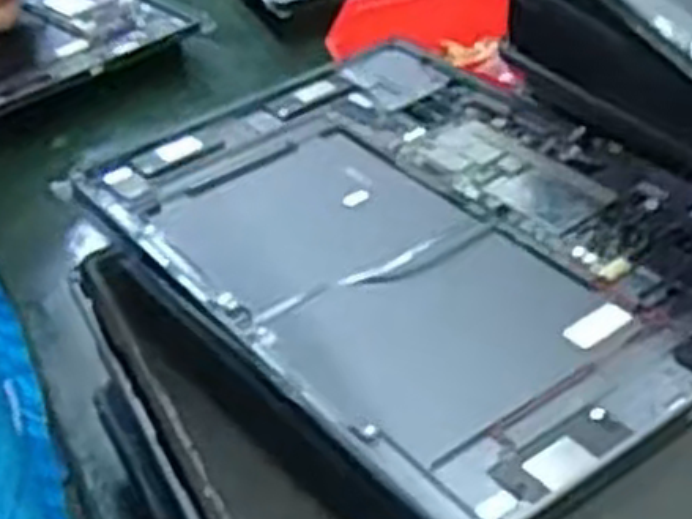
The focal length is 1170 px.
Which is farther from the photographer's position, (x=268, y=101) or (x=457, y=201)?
(x=268, y=101)

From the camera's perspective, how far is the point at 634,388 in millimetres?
338

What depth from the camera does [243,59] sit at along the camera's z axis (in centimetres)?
78.6

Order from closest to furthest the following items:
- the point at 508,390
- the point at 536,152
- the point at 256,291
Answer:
the point at 508,390 → the point at 256,291 → the point at 536,152

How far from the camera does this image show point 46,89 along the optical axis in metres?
0.725

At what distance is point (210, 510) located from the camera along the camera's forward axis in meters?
0.366

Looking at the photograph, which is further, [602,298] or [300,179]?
[300,179]

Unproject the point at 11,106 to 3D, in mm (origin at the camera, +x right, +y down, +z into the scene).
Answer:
(-199, -92, 713)

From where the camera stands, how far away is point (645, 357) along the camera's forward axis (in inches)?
13.74

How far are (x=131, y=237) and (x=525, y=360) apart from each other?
0.156 m

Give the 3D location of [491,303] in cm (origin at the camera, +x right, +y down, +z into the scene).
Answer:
(4.8, 1.4, 38.0)

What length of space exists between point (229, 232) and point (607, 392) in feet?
0.520

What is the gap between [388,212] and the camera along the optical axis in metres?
0.430

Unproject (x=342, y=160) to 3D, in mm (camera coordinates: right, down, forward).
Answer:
(-1, -39, 460)

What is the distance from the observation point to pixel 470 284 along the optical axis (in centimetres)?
39.0

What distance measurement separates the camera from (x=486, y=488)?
1.037ft

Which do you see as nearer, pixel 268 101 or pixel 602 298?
pixel 602 298

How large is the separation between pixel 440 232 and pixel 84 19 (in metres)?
0.461

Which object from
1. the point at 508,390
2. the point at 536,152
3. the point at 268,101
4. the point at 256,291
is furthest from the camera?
the point at 268,101

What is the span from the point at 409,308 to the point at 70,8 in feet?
1.674

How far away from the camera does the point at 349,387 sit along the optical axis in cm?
35.4

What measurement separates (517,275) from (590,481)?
0.311 feet

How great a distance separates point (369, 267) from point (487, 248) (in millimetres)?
42
